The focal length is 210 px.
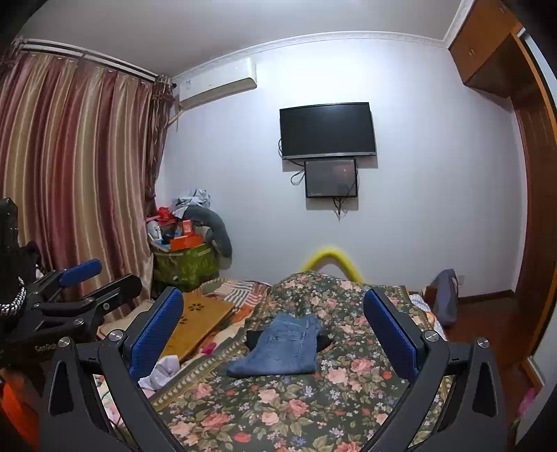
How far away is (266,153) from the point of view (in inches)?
67.97

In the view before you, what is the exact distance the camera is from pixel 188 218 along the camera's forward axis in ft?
5.773

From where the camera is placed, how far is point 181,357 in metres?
0.595

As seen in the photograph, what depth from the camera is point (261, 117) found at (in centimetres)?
168.6

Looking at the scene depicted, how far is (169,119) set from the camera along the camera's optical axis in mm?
1985

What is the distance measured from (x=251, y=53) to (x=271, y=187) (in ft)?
4.679

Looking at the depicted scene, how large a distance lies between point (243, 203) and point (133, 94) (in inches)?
65.02

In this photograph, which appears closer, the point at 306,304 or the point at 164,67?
the point at 306,304

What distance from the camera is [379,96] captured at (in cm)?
133.5

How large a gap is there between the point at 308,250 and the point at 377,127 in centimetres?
115.7

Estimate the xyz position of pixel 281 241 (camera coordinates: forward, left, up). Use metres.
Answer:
(1.806, -0.076, -0.086)

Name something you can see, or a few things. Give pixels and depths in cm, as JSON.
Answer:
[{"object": "dark floral bedspread", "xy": [279, 410], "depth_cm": 31.4}, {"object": "green bin", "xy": [185, 263], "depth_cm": 159.4}, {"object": "wooden lap tray", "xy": [200, 320], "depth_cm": 83.6}]

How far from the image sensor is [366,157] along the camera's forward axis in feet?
4.846

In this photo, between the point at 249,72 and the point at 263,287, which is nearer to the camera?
the point at 263,287

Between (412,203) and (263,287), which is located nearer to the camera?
(263,287)

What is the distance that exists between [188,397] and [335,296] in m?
0.675

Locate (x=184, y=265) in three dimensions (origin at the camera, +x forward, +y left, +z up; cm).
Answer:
(160.0, 70.3, -27.8)

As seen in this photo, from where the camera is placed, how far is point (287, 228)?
177.2 centimetres
